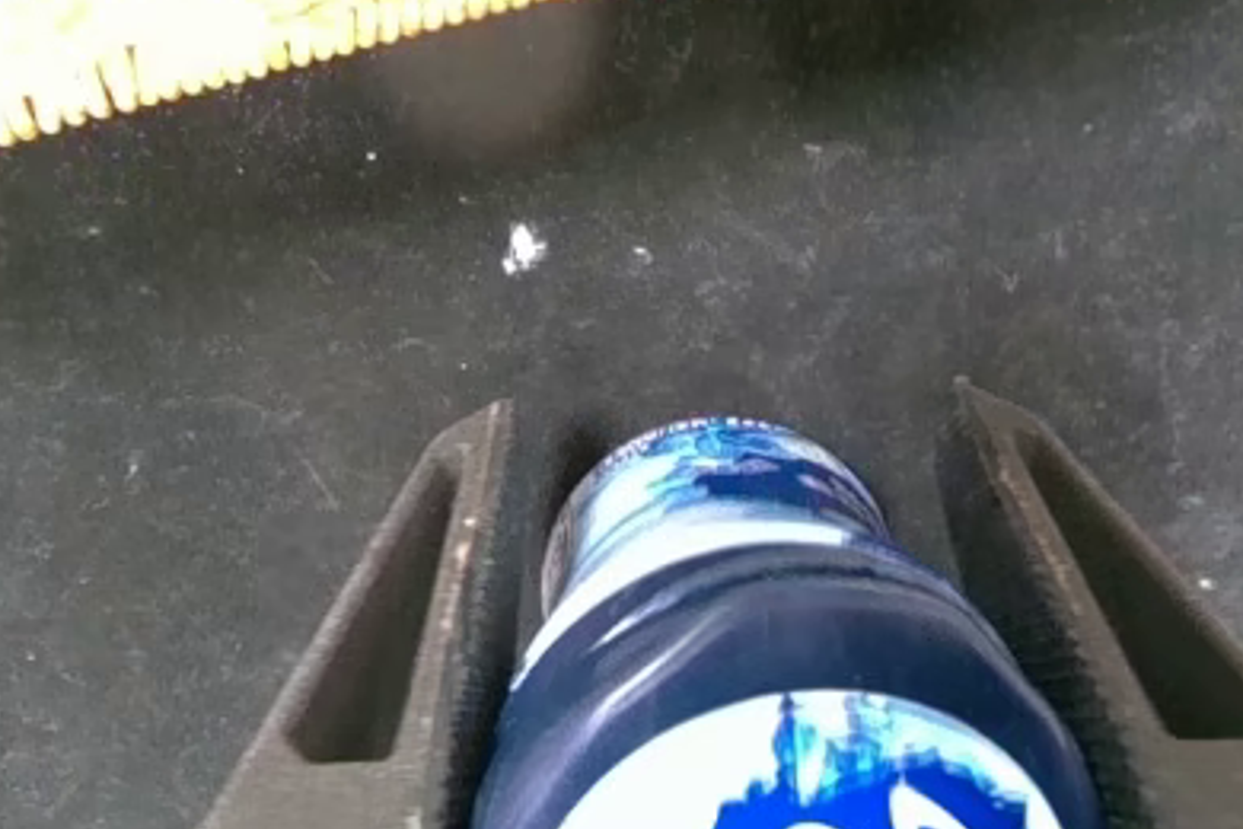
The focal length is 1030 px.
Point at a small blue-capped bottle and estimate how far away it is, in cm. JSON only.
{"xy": [788, 805], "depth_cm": 6.5}
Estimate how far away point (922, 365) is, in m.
0.144
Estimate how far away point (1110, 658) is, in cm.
8.1
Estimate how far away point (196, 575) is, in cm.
14.3
